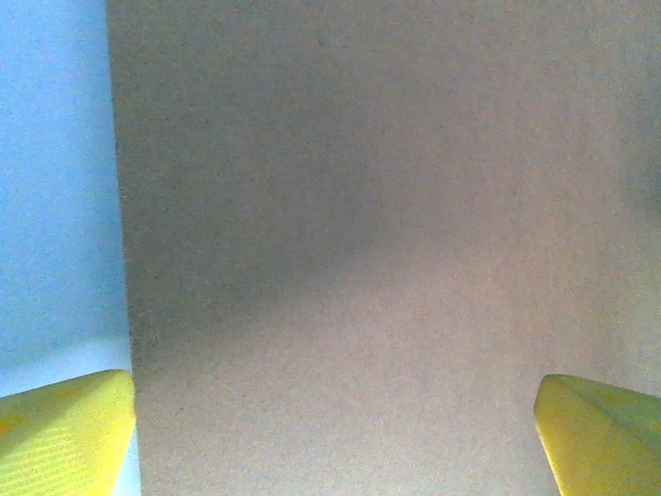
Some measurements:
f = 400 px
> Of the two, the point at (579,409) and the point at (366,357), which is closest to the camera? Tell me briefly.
Going with the point at (579,409).
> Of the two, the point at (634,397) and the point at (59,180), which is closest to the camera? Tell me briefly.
Going with the point at (634,397).
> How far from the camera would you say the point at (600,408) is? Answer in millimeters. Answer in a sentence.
The depth is 73 millimeters.
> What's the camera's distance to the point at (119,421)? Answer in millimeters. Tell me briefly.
Close to 86 millimeters.
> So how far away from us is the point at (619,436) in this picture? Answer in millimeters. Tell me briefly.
Somewhere near 68 millimeters.
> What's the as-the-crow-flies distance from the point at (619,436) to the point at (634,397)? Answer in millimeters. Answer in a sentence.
It's about 13 millimeters.
